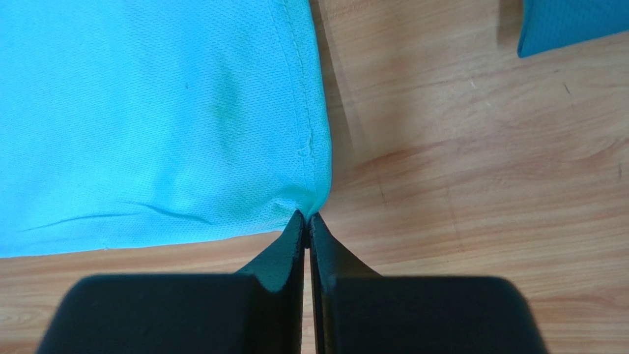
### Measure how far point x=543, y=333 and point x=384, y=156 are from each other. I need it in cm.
I get 12.9 centimeters.

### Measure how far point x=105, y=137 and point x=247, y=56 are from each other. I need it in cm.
I get 9.6 centimeters.

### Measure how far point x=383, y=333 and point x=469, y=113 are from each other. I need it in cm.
I get 12.0 centimeters.

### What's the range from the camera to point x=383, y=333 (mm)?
The camera is 30 millimeters from point x=383, y=333.

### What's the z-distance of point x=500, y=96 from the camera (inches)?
Somewhere near 4.8 inches.

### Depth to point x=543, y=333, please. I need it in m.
It's roughly 0.164 meters from the lens.

